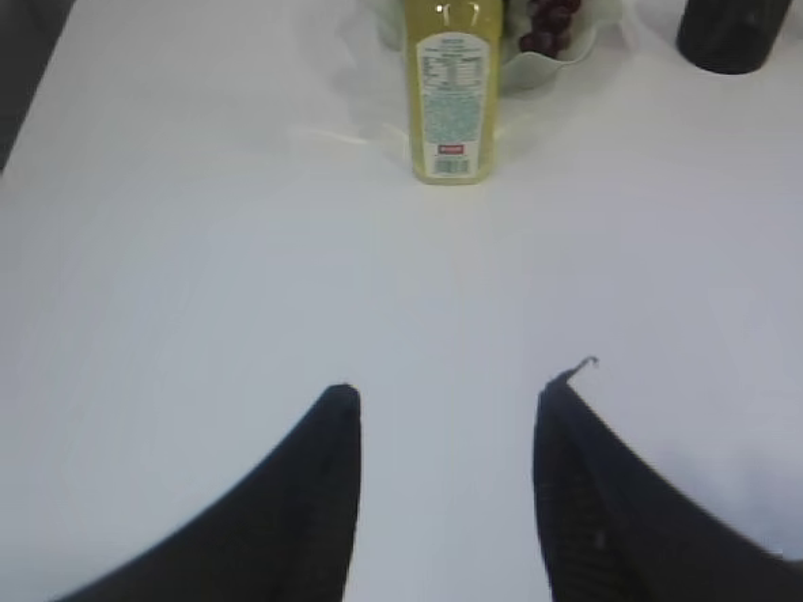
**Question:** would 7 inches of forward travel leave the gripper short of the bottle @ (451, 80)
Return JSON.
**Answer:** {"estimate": true}

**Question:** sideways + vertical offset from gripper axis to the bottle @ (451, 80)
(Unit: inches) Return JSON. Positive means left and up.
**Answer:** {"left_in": -0.2, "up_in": 0.9}

